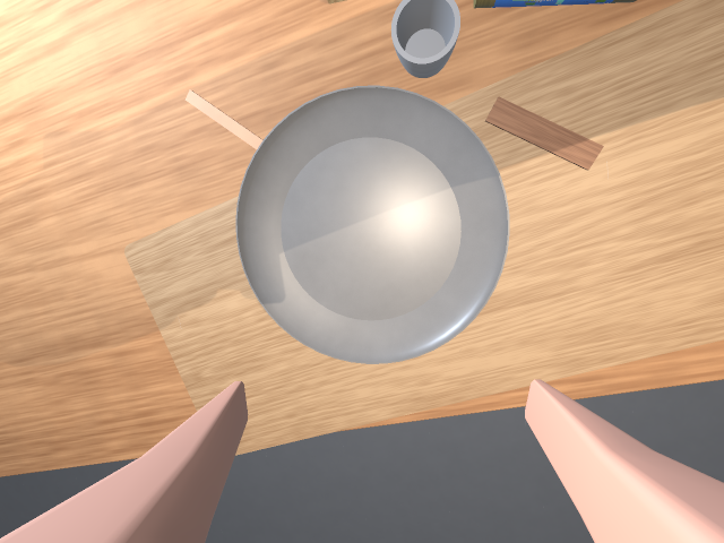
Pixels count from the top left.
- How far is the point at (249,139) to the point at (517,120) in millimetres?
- 263 millimeters
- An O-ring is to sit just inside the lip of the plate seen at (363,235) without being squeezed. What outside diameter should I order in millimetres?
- 265 millimeters
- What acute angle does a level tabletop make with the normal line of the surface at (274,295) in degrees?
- 60 degrees
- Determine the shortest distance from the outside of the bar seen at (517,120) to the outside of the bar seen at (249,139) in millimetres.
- 216 millimeters
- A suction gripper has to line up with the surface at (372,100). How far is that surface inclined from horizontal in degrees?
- 33 degrees
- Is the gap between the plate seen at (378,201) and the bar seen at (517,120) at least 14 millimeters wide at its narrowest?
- yes
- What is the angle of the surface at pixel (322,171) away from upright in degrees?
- 90 degrees
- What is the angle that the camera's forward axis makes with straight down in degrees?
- 15 degrees
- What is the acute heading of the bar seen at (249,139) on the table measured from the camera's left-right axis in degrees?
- 34 degrees
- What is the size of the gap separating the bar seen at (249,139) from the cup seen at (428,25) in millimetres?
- 151 millimeters
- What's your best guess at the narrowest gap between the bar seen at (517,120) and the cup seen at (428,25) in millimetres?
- 55 millimeters
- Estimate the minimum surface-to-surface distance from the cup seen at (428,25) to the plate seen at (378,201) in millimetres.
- 16 millimeters
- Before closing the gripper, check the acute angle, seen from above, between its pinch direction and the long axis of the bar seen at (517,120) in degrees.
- 26 degrees
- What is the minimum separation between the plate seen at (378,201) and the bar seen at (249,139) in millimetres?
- 19 millimeters
